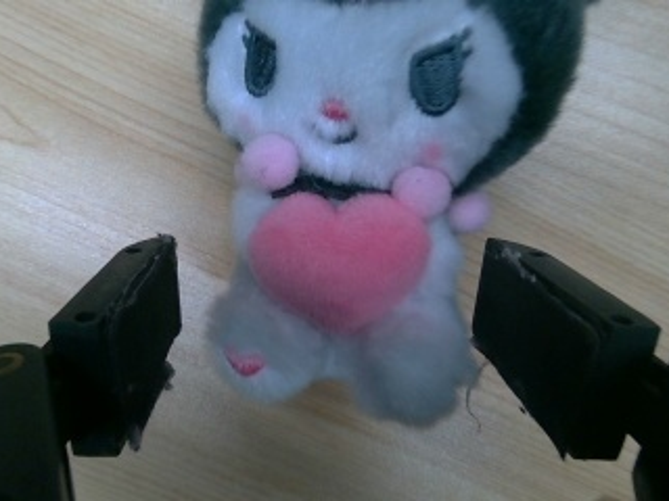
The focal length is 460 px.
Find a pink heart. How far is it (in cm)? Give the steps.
Position in the image: (339, 245)
Opposite edges: (269, 212), (409, 292)
Size in pixels = sqrt((409 - 269)^2 + (292 - 212)^2) = 161 px
Physical size ≈ 2.7 cm
Depth = focal length * physical size / size in pixels = 460 * 2.7 / 161 = 7.7 cm
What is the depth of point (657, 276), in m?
0.124
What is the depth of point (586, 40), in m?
0.115
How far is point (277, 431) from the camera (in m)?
0.135
